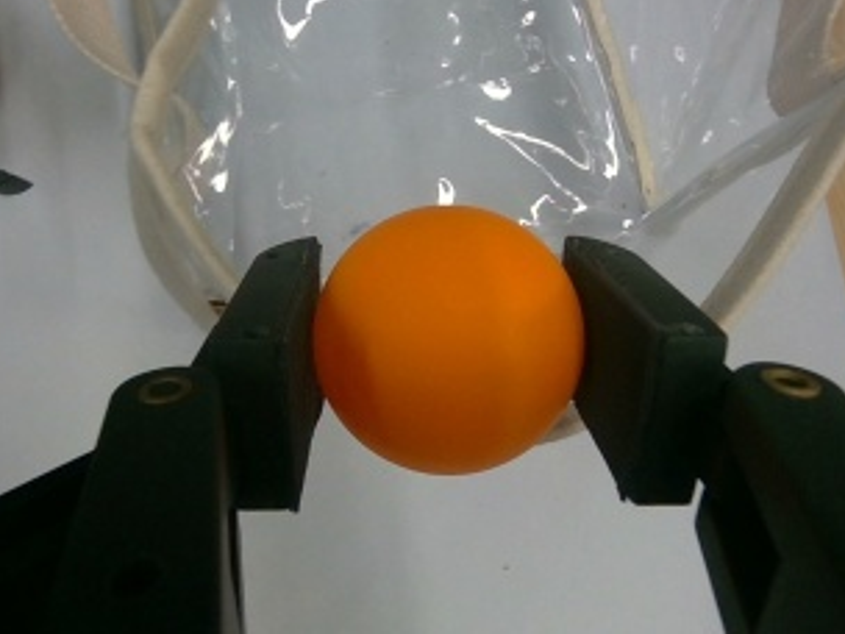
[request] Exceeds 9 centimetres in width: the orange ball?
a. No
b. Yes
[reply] a
